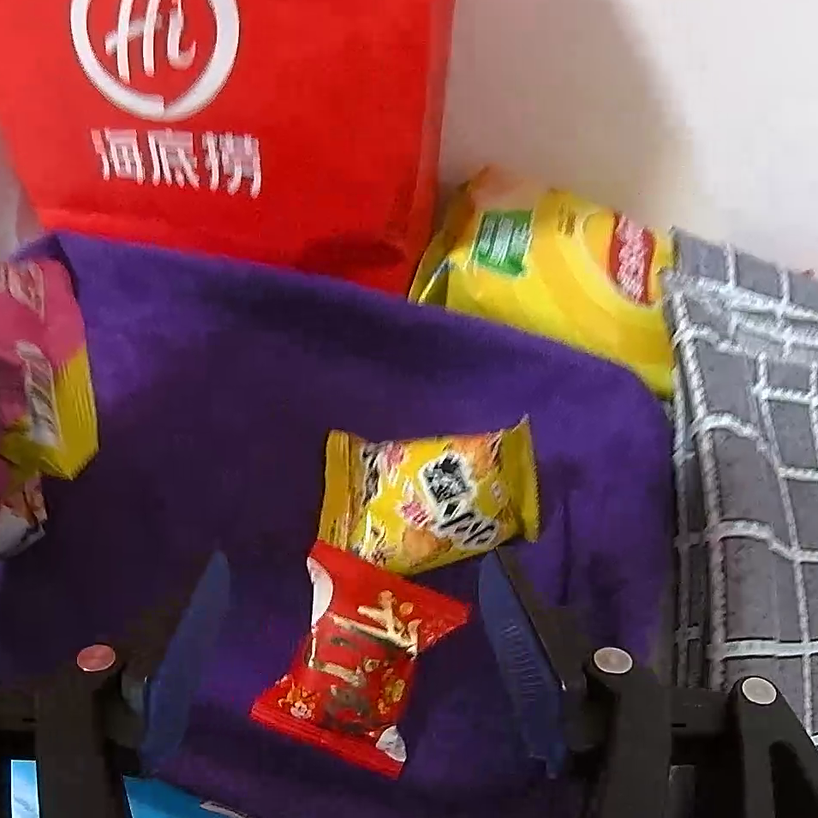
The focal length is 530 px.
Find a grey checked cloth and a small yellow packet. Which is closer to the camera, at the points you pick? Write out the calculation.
Grey checked cloth: at (797, 450), depth ≈ 19.4 cm
Small yellow packet: at (417, 504), depth ≈ 16.9 cm
Comparison: 16.9 < 19.4
Closer to the camera: small yellow packet
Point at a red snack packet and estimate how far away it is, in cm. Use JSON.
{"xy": [341, 698], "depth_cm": 15.0}
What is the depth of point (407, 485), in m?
0.172
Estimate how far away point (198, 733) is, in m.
0.156
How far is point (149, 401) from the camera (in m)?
0.236
